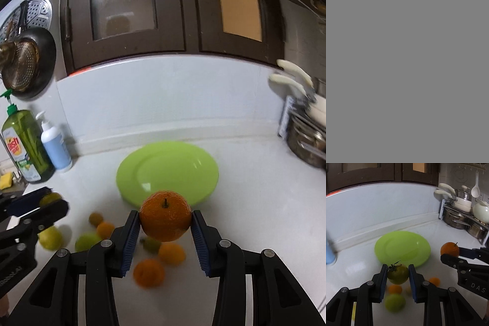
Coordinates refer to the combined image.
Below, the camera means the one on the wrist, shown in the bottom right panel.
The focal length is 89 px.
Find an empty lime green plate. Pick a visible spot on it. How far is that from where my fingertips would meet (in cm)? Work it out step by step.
Where the fingertips would meet: at (397, 267), depth ≈ 13.1 cm
Empty lime green plate: at (402, 248), depth ≈ 36.4 cm
Forward = object depth − fingertip depth = 36.4 − 13.1 = 23.3 cm
Right of the fingertips ≈ 1.9 cm
Down from the fingertips ≈ -2.0 cm
Distance = √(forward² + right² + down²) = √(23.3² + 1.9² + (-2.0)²) = 23.5 cm
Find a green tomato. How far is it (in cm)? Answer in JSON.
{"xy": [398, 274], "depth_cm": 10.3}
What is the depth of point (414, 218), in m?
0.51
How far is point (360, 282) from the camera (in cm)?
24.2
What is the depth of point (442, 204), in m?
0.54
